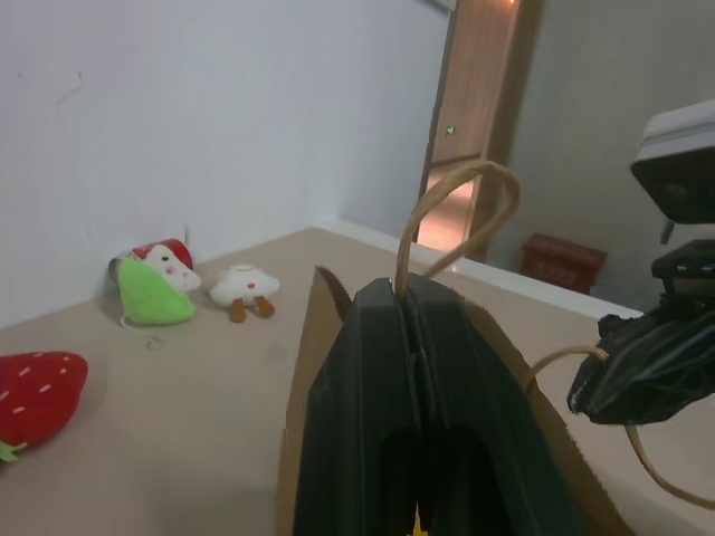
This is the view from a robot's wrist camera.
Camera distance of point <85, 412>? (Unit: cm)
37.1 centimeters

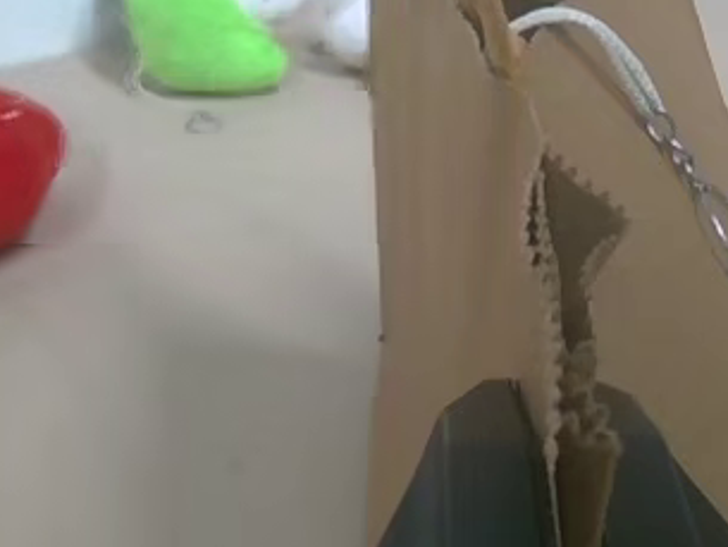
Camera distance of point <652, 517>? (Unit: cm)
6.6 centimeters

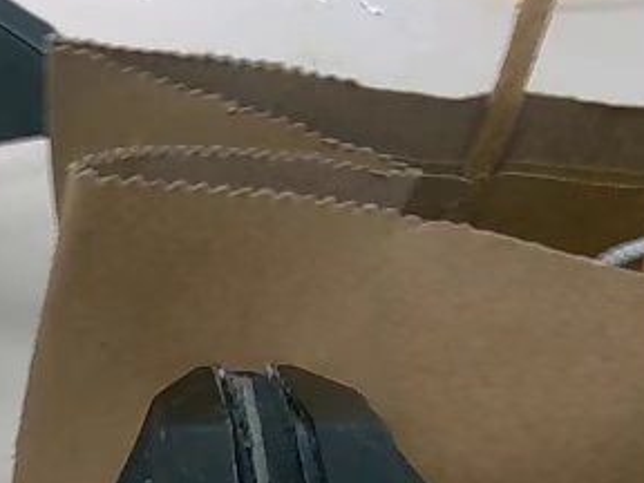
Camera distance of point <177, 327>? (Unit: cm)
9.9 centimeters

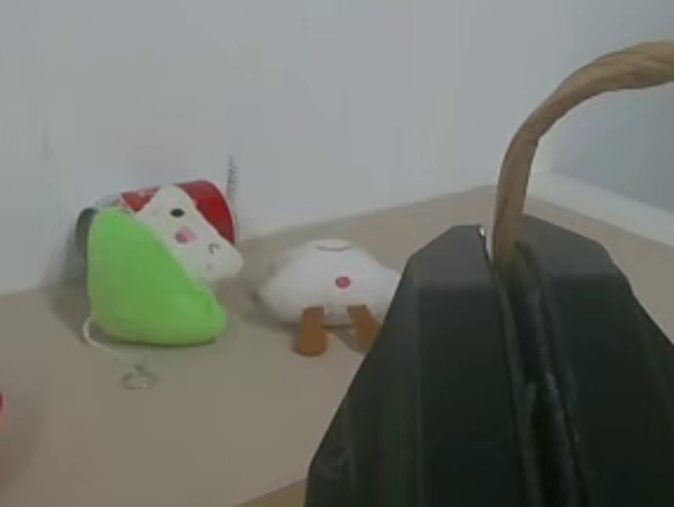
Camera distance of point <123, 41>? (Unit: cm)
58.6 centimeters

